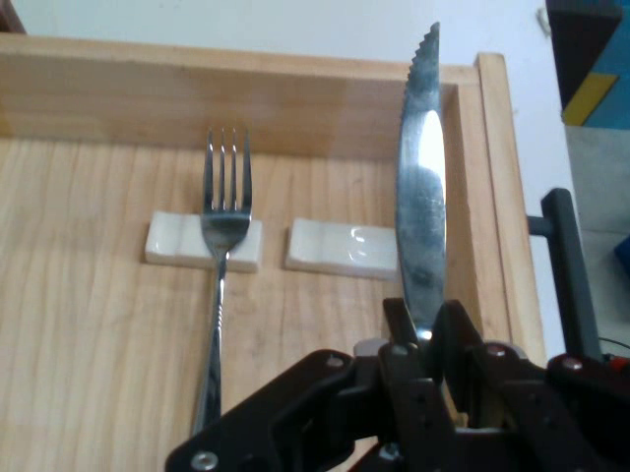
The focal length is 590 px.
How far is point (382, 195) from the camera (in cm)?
43.5
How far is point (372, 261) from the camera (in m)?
0.394
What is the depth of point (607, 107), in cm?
116.0
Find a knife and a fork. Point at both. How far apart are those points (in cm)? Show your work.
Knife: at (420, 191), depth ≈ 18.0 cm
Fork: at (223, 221), depth ≈ 38.8 cm
Gap in the image plane ≈ 9.2 cm
Depth gap = 38.8 - 18.0 = 20.8 cm
Distance = √(gap in the image plane² + depth gap²) = √(9.2² + 20.8²) = 22.7 cm
